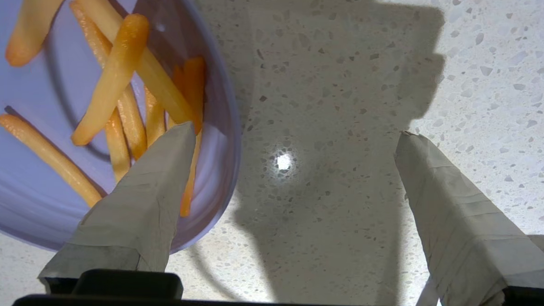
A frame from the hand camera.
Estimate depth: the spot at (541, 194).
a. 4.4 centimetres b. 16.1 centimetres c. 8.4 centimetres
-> b
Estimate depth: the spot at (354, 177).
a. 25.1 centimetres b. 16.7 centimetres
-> b
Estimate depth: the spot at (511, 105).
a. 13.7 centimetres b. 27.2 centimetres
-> a
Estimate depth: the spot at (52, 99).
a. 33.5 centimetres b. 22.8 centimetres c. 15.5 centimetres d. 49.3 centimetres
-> c
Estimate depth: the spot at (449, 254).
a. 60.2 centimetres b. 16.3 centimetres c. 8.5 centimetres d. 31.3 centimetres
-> c
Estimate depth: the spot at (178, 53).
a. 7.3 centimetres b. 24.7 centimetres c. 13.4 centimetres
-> c
